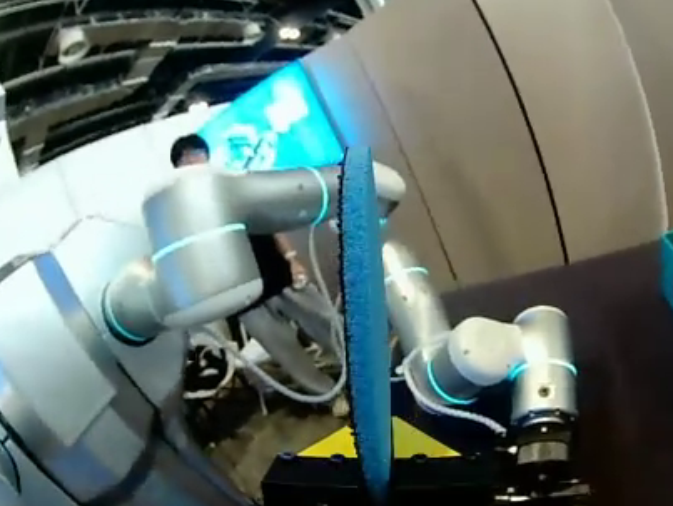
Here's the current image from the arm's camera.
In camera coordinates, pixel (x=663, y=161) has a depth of three feet.
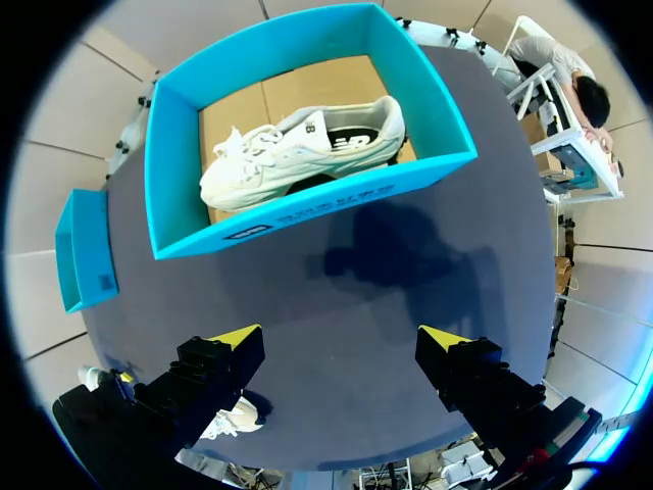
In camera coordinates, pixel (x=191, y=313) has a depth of one foot.
